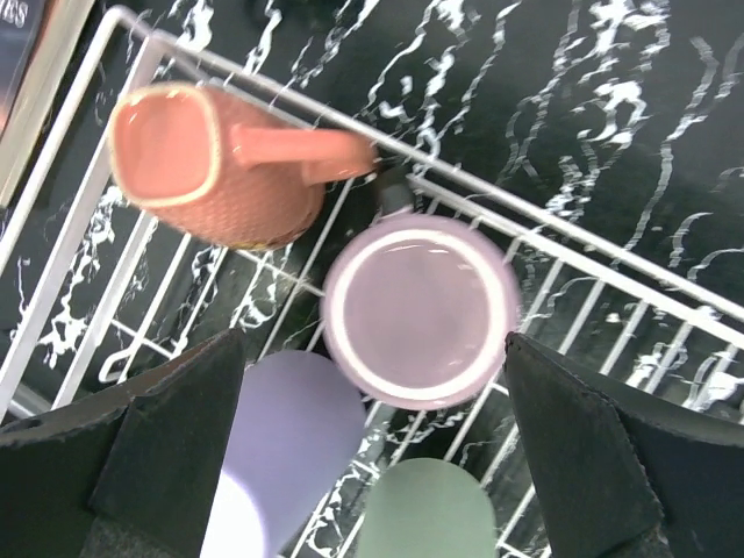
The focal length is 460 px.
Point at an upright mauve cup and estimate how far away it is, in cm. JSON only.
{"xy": [421, 312], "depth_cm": 18.9}
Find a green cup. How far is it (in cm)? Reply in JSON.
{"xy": [428, 512], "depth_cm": 22.3}
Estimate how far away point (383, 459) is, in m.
0.326
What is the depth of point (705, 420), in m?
0.077
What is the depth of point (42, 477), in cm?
6.1
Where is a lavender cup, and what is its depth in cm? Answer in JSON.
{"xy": [297, 430], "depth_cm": 21.9}
